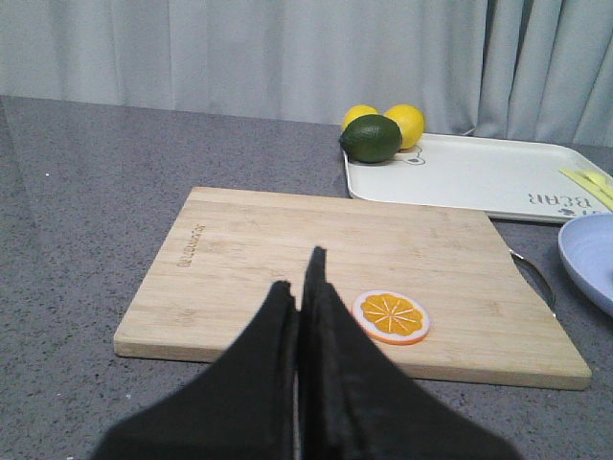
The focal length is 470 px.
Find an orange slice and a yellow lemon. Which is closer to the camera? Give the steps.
Orange slice: at (390, 316), depth: about 35.3 cm
Yellow lemon: at (409, 119), depth: about 70.3 cm
Compare the depths: 35.3 < 70.3
Answer: orange slice
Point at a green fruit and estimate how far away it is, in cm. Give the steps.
Position in the image: (371, 139)
Endpoints: (340, 138), (401, 138)
Apparent span = 401 - 340 = 61 px
Real span: about 8.5 cm
Depth = focal length * real span / apparent span = 470 * 8.5 / 61 = 65.5 cm
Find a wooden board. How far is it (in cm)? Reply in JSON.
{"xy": [233, 241], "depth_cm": 43.5}
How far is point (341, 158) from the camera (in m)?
0.690
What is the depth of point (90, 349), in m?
0.328
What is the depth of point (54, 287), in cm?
38.4
